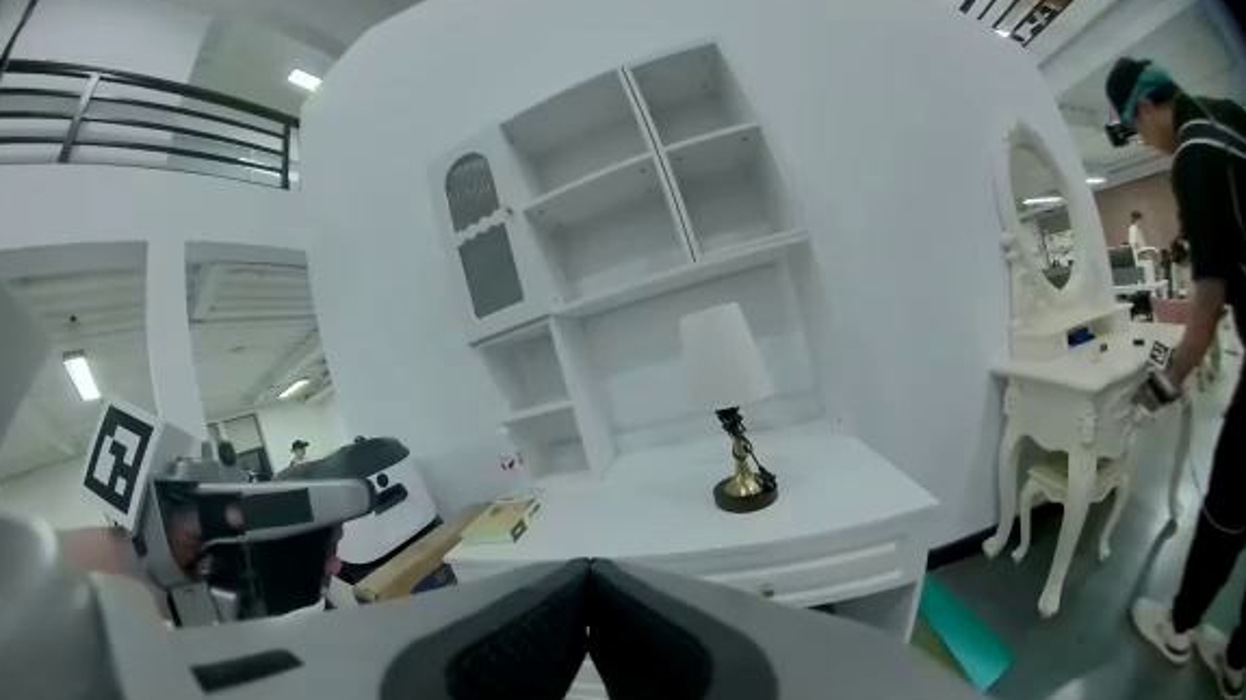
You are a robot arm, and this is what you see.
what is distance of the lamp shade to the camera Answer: 21.1 inches.
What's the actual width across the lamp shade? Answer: 5.2 inches.
